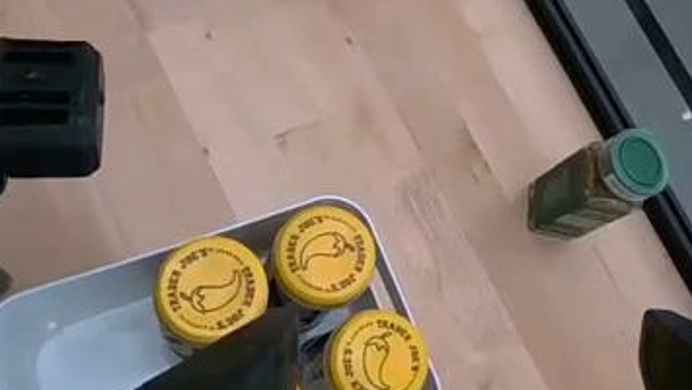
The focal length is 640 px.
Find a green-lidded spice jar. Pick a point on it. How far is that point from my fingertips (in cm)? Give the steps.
Where the fingertips would meet: at (473, 333), depth ≈ 10.9 cm
Green-lidded spice jar: at (599, 184), depth ≈ 40.3 cm
Forward = object depth - fingertip depth = 40.3 - 10.9 = 29.4 cm
Right of the fingertips ≈ 10.9 cm
Down from the fingertips ≈ -4.5 cm
Straight-line distance = sqrt(forward^2 + right^2 + down^2) = sqrt(29.4^2 + 10.9^2 + (-4.5)^2) = 31.7 cm
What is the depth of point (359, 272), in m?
0.306
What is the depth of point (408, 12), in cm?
49.6
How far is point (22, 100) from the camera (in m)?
0.204
